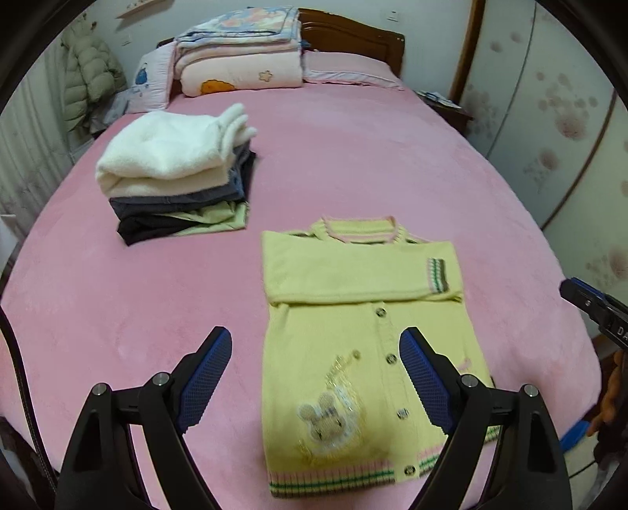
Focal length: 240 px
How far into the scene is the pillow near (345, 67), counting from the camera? about 106.4cm
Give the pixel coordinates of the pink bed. (353, 165)
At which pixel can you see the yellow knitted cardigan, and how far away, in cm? (353, 337), 29.5cm
